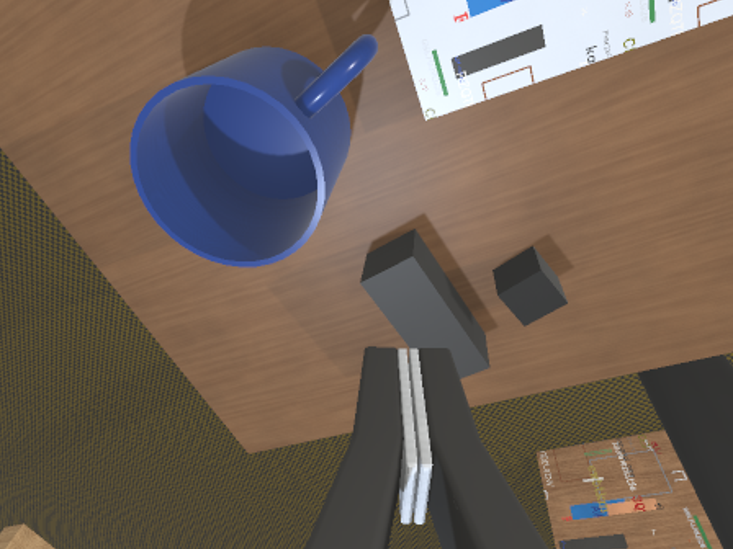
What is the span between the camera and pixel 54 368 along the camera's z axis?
169.9 centimetres

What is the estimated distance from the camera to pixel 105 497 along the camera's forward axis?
2103 mm

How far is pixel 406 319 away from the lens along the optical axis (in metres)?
0.30

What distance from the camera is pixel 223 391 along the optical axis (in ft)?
1.31

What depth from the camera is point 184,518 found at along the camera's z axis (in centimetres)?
211.9

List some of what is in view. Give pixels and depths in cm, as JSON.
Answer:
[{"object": "mug", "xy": [246, 152], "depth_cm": 28.4}, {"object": "block", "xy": [424, 303], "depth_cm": 28.8}]

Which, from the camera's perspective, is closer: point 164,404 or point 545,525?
point 164,404

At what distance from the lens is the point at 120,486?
6.700 feet

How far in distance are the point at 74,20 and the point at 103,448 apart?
2043mm

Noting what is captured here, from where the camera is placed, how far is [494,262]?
0.31m

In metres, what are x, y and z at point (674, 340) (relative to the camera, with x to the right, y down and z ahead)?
(0.200, 0.043, 0.323)

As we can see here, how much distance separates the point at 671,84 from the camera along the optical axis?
0.24m

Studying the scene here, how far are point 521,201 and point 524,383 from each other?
142mm

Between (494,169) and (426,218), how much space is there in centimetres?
4.8

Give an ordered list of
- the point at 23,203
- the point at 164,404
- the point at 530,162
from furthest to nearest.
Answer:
1. the point at 164,404
2. the point at 23,203
3. the point at 530,162

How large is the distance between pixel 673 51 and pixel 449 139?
11.0cm

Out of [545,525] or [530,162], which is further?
[545,525]

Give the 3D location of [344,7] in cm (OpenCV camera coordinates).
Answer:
(-1.1, -13.0, 24.3)
